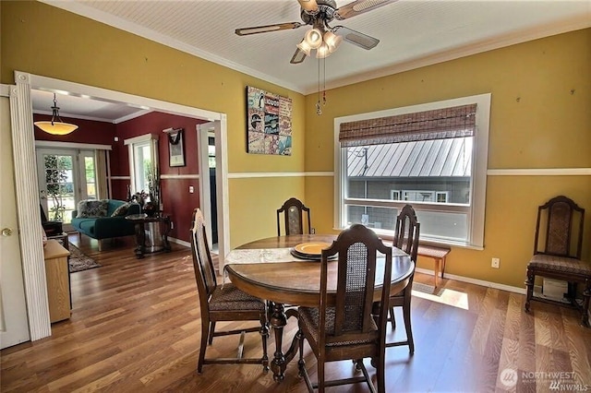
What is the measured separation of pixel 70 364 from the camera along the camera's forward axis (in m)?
1.98

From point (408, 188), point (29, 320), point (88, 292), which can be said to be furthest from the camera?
point (408, 188)

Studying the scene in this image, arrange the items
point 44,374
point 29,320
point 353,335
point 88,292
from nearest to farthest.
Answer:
point 353,335 → point 44,374 → point 29,320 → point 88,292

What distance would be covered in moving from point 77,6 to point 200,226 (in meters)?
2.12

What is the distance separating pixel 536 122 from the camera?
287 centimetres

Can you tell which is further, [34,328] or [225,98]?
[225,98]

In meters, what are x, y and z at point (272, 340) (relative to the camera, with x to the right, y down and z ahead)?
(-0.18, 1.18, 2.28)

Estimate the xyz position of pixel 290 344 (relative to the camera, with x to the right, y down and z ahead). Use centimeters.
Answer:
(-4, 118, 223)

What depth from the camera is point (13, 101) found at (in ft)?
6.83

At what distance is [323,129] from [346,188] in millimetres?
1044

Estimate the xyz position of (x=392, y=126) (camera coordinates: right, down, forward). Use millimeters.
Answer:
(1320, -944, 3789)

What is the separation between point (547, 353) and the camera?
203cm

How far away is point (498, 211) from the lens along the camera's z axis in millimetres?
3131

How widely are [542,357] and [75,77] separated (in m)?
4.25

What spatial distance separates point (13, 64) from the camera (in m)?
2.08

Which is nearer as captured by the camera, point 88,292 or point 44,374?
point 44,374

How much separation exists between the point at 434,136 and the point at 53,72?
3884 mm

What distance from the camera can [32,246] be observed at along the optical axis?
2.22 m

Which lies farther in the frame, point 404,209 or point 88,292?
point 88,292

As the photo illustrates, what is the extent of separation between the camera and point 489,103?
3098 millimetres

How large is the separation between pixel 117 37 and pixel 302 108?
110 inches

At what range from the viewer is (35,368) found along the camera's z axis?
6.37ft

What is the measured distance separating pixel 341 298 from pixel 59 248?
2906 millimetres
